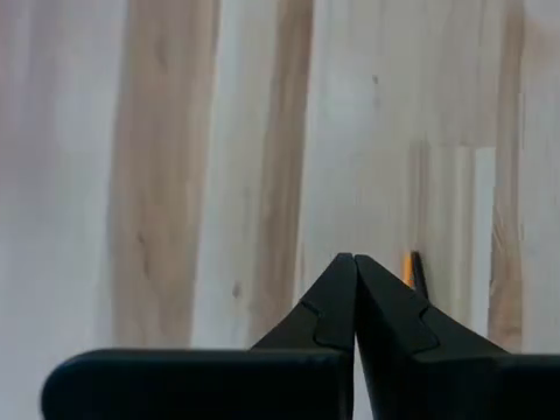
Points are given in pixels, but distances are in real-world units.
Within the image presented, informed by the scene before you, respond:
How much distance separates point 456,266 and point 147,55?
172mm

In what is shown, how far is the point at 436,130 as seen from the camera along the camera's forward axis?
6.55 inches

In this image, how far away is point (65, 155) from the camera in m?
0.183

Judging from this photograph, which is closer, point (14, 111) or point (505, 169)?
point (505, 169)

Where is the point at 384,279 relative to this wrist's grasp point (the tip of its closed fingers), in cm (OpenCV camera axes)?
(0.3, -0.4, -2.2)

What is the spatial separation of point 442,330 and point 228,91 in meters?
0.147

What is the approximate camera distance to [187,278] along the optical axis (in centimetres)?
17.4

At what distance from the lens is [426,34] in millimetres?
170

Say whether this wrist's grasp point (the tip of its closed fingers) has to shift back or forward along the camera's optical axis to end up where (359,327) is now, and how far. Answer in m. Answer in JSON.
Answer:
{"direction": "back", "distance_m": 0.022}

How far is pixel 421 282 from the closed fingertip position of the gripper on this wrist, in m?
0.069

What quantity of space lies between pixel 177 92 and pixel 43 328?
12.2 centimetres

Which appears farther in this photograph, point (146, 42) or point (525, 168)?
point (146, 42)

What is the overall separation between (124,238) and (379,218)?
0.115 metres

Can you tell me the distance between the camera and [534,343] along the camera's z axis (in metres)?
0.156

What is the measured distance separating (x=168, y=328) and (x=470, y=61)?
0.603ft

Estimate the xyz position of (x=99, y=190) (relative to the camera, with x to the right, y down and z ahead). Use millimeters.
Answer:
(-81, -9, 180)

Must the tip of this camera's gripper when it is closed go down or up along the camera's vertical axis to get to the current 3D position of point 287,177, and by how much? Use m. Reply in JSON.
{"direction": "up", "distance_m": 0.034}

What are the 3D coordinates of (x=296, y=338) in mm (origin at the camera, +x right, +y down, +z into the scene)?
(3, 21, 62)

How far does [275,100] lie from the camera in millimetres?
175

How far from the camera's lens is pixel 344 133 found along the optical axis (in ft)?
0.560

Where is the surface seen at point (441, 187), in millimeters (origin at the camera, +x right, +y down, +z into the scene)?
(73, -10, 164)

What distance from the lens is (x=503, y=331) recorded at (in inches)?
6.20

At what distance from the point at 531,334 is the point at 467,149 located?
0.087 metres

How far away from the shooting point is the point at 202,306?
17.2 centimetres

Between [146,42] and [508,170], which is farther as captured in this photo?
[146,42]
